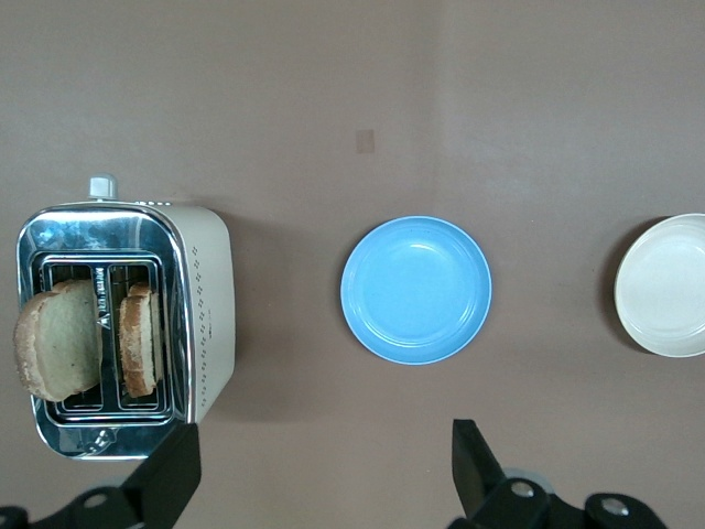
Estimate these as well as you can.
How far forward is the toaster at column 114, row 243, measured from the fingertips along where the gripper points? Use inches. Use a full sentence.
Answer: The remaining forward travel before the fingers are even with the toaster at column 114, row 243 is 8.7 inches.
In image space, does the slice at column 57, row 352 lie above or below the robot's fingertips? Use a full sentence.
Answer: The slice at column 57, row 352 appears above the robot's fingertips in the camera image.
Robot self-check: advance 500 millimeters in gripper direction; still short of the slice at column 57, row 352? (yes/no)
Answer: no
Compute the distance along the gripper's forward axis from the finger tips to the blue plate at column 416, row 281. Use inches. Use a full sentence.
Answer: Counting only the direction the gripper points, the blue plate at column 416, row 281 is ahead of the jaw tips by 16.3 inches.
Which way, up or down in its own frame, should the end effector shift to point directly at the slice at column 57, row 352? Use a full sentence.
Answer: For pointing at the slice at column 57, row 352, the required vertical shift in gripper coordinates is down.
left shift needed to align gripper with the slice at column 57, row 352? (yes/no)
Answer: yes
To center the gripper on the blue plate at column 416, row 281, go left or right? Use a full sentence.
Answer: In this image, the blue plate at column 416, row 281 sits on the gripper's right.
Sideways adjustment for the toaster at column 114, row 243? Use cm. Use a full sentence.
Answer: The left/right gap between the gripper fingers and the toaster at column 114, row 243 measures 20.7 centimeters left.
